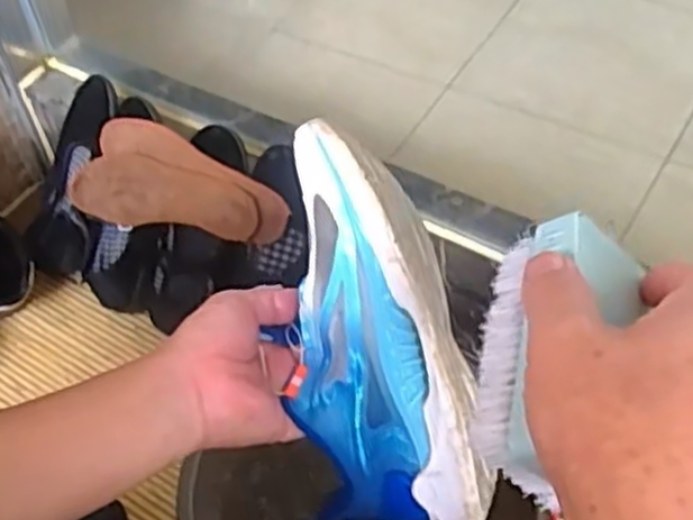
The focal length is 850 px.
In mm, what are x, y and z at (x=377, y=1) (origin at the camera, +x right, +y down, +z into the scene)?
(43, -405, 1356)

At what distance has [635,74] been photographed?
123.5cm

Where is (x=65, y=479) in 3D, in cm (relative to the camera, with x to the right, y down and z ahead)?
(-14.7, 11.4, 43.0)

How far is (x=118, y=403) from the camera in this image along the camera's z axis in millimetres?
459

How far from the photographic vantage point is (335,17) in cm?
135.1

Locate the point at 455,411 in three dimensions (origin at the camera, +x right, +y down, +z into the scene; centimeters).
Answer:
(5.8, 8.4, 48.5)

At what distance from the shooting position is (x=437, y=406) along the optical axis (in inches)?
19.19

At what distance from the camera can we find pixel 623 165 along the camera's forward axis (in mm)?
1104

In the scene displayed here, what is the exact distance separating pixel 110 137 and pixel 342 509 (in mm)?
551

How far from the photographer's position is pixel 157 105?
99.1 cm

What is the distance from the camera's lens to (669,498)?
255mm

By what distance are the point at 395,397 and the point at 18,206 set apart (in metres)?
0.807

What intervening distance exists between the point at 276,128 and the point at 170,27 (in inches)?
17.79

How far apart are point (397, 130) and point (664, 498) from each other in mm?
930

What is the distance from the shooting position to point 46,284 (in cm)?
100.5

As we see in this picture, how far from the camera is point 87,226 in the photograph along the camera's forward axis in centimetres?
97.5
